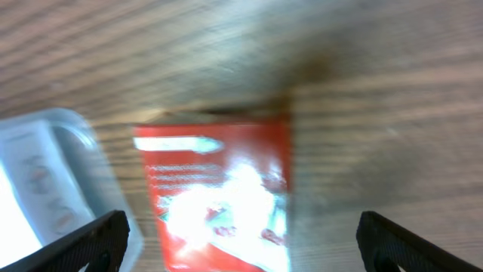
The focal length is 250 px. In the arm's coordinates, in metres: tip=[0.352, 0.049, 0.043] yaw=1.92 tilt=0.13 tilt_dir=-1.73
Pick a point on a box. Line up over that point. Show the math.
Box: pixel (215, 196)
Where the gripper would land: (244, 193)
Error right in the image: about -0.014 m
Error up in the image: about -0.003 m
Image right, in the arm's axes = (cos(yaw), sin(yaw)) = (cos(1.92), sin(1.92)) = (-0.342, 0.940)
Image up, in the arm's axes = (-sin(yaw), cos(yaw)) = (-0.940, -0.342)
Move = error right * image right + error up * image up = -0.014 * (-0.342, 0.940) + (-0.003) * (-0.940, -0.342) = (0.008, -0.012) m
New position = tip + move = (0.352, 0.049) + (0.008, -0.012) = (0.360, 0.037) m
Length of the move = sqrt(0.008^2 + (-0.012)^2) = 0.014 m
Lined up to begin with (within 0.02 m)? 0.014 < 0.02, so yes
